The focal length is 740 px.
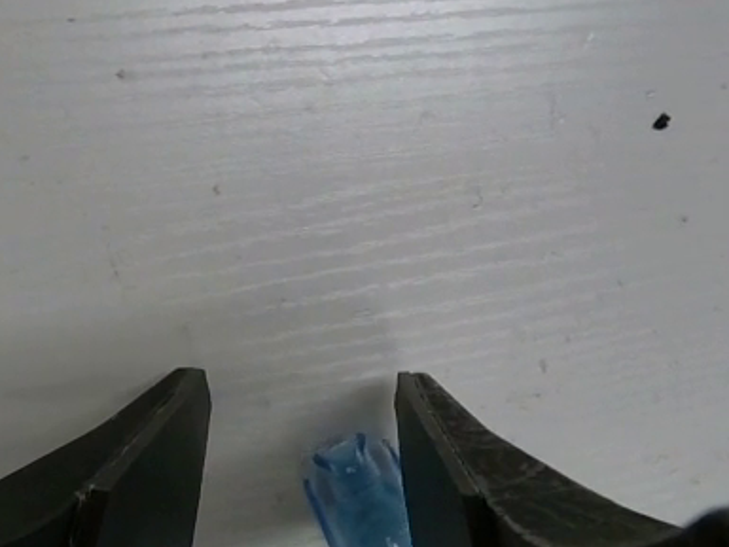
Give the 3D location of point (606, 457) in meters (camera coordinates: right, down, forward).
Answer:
(0.056, 0.042, 0.171)

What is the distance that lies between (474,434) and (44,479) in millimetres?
58

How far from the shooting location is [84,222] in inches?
5.59

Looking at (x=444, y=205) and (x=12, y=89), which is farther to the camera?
(x=444, y=205)

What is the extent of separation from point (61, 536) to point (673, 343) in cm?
14.3

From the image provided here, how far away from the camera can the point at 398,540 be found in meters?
0.158

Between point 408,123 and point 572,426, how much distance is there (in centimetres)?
7.7

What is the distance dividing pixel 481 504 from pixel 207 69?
0.102 metres

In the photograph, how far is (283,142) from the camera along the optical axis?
149 millimetres

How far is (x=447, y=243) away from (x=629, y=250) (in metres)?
0.042

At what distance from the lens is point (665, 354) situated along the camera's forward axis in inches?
6.77

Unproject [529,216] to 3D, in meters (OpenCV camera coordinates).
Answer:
(0.035, -0.012, 0.162)

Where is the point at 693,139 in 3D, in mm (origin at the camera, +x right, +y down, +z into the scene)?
(73, -30, 169)

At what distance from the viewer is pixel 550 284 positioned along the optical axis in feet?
0.539

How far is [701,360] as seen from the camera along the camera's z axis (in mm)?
174

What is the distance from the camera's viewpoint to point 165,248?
146 mm

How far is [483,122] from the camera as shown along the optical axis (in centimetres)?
15.8

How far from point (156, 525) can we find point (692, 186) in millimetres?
134

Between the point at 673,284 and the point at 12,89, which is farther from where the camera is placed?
the point at 673,284

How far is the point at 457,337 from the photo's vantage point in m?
0.161
